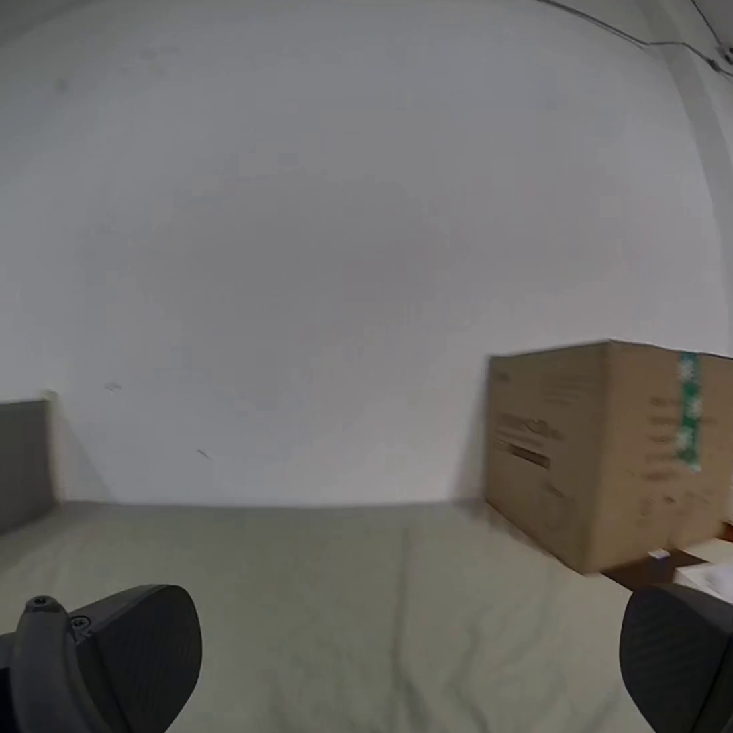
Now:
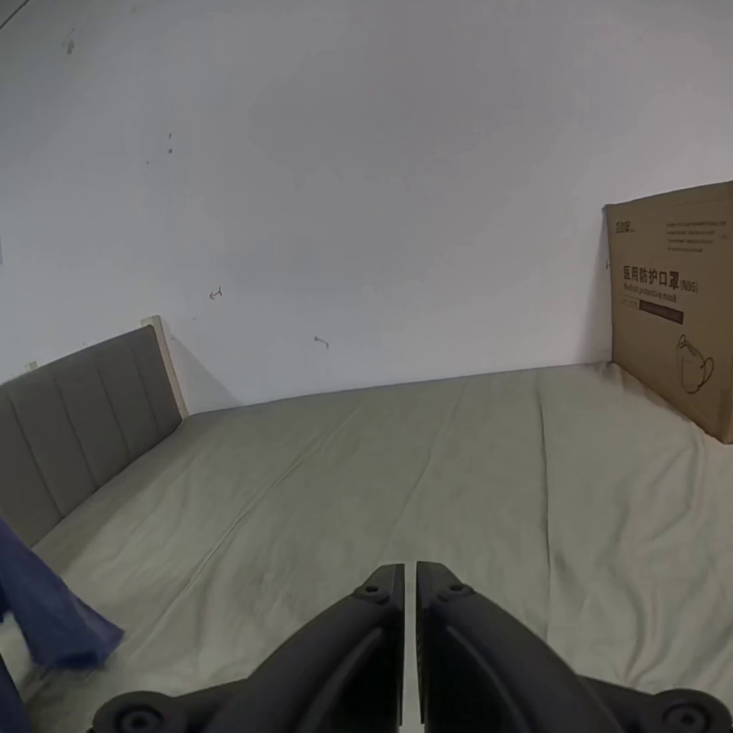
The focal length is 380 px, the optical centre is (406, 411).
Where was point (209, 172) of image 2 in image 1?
[133, 261]
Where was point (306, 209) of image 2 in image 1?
[212, 321]
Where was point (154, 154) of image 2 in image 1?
[91, 226]
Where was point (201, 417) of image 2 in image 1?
[76, 506]
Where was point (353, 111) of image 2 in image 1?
[275, 236]
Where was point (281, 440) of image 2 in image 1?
[151, 545]
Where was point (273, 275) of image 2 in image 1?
[169, 379]
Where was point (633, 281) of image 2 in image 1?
[506, 427]
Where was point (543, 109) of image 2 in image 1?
[444, 261]
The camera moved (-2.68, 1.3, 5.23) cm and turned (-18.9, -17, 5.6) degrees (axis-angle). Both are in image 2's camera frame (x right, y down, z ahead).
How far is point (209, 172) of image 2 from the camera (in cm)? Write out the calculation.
In image 1: (133, 261)
Lens distortion: too large to triangulate
Estimated depth ~ 96.4 cm
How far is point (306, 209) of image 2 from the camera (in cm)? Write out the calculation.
In image 1: (212, 321)
Lens distortion: too large to triangulate
Estimated depth ~ 101.2 cm
